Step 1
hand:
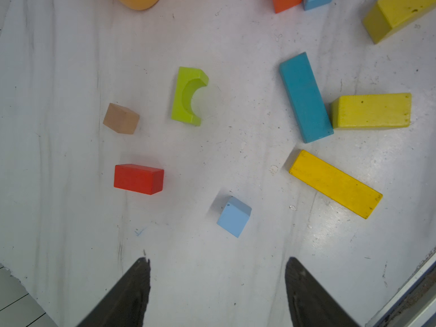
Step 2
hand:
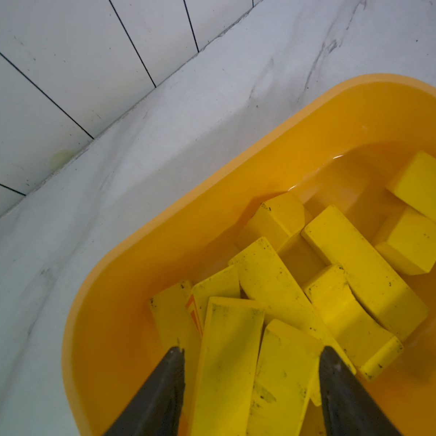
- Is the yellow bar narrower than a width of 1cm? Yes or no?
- no
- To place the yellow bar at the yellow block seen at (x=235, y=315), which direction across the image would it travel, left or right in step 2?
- left
